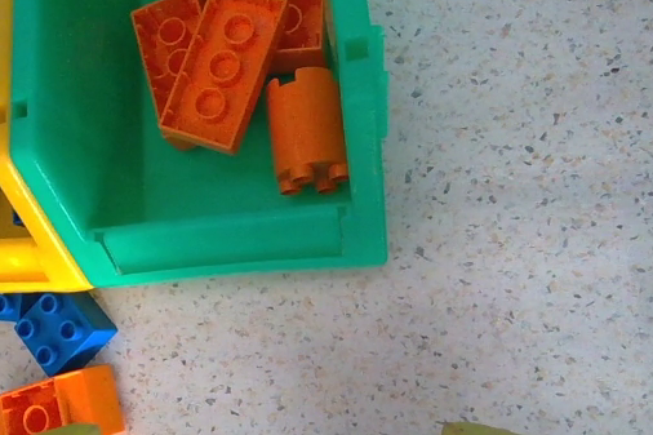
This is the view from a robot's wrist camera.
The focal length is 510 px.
With pixel columns counted from the left edge, is the centre column minus the loose blue lego @ 56,324's column negative or positive? Answer: positive
If this image loads line by line from the bottom up, which of the loose orange lego @ 56,404 or the loose blue lego @ 56,324 appears on screen first? Answer: the loose orange lego
Dragging the loose blue lego @ 56,324 to the left in the image: toward the centre or away from the centre? Answer: away from the centre
